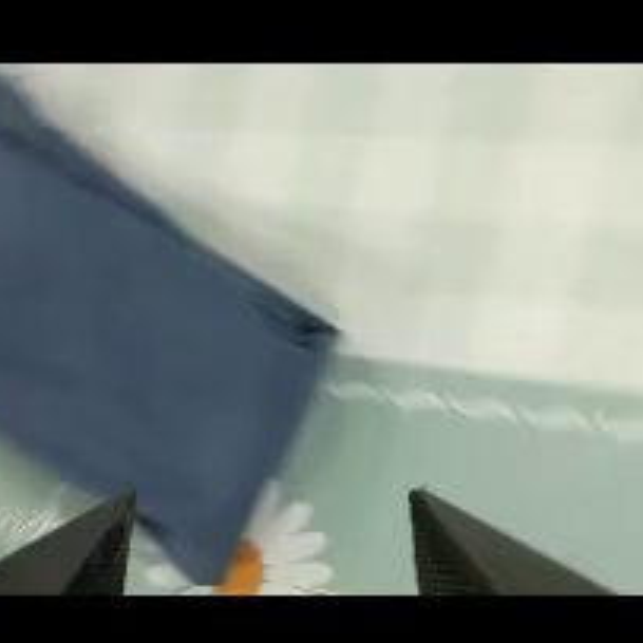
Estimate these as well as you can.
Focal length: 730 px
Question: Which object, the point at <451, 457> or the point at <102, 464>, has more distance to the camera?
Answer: point at <102, 464>

